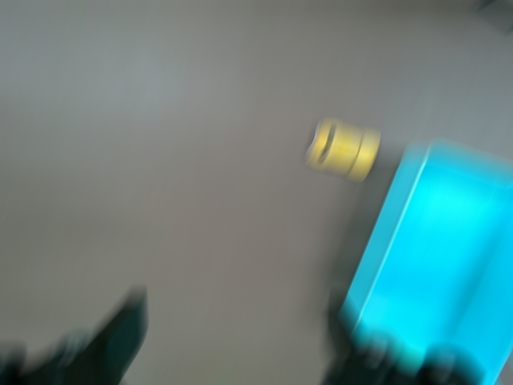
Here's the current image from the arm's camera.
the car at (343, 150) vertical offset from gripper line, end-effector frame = up 4 in
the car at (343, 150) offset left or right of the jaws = right 6 in
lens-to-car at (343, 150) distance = 20 in
